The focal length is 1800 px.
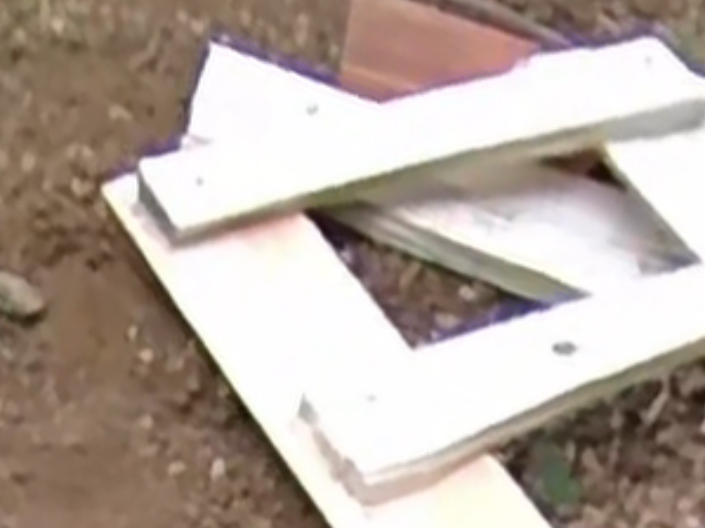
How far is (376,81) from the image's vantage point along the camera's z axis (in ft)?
3.518

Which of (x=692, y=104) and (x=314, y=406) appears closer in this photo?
(x=314, y=406)

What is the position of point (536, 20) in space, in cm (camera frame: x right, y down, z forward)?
(12.8, -17.0, 125.3)

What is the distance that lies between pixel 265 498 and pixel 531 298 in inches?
9.72

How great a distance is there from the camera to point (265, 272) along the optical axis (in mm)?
889

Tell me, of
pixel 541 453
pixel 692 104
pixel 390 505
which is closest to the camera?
pixel 390 505

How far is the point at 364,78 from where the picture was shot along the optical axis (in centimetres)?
107.0

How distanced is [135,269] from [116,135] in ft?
0.386

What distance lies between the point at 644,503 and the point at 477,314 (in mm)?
157

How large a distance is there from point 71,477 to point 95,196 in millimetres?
201

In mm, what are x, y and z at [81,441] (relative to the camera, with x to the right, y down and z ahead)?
(-124, 82, 831)

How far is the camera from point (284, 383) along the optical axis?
2.751 ft

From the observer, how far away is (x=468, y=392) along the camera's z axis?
862 mm

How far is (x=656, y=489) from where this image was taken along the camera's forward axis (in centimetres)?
92.3

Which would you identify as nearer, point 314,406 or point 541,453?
point 314,406

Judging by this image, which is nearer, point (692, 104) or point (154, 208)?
point (154, 208)

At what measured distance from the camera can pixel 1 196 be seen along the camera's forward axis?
3.072 feet

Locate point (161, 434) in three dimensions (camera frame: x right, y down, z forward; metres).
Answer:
(-0.090, 0.081, 0.852)

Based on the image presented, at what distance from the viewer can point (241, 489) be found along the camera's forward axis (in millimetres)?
832

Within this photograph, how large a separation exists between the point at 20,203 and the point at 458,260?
0.242 meters

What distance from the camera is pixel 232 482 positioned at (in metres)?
0.835

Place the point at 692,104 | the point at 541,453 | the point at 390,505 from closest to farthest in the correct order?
the point at 390,505 < the point at 541,453 < the point at 692,104

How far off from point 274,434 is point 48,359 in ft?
0.397
